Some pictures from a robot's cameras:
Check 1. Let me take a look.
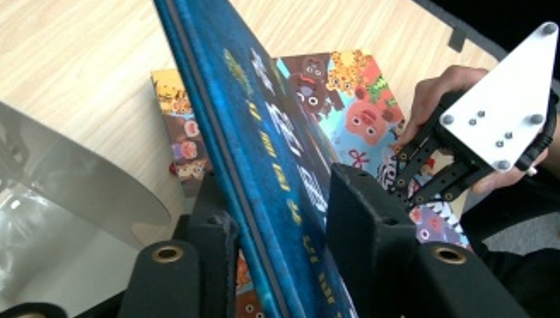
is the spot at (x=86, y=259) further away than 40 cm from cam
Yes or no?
no
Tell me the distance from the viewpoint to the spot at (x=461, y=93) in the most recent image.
30.1 cm
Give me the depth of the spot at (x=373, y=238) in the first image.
7.6 cm
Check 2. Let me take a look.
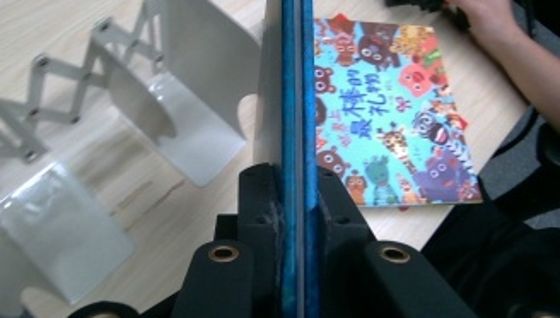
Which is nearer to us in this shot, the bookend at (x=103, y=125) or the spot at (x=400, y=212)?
the bookend at (x=103, y=125)
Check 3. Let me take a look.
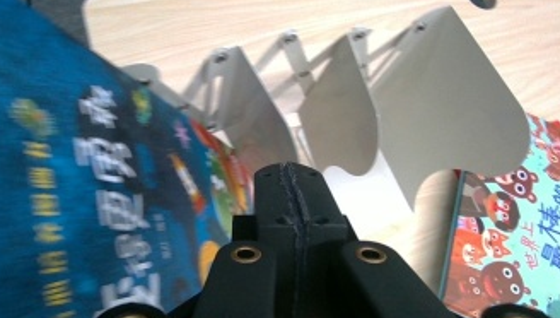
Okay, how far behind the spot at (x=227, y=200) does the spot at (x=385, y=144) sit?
14.1 cm
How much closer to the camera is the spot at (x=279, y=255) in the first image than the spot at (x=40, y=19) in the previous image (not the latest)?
37.1 cm
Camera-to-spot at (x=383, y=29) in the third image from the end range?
52.2 cm
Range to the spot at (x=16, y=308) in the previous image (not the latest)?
24.2 cm
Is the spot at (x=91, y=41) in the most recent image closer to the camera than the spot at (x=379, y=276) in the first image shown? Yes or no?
no
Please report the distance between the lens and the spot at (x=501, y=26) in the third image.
56.3 cm
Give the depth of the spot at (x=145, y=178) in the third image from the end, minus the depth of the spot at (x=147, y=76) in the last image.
10.2 cm
